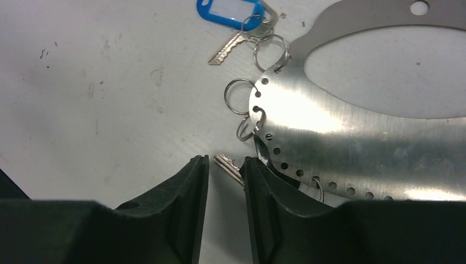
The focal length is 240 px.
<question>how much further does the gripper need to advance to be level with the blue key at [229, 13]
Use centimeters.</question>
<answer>It's 8.1 cm.</answer>
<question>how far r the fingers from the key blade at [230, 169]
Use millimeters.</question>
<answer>9 mm from the fingertips.</answer>
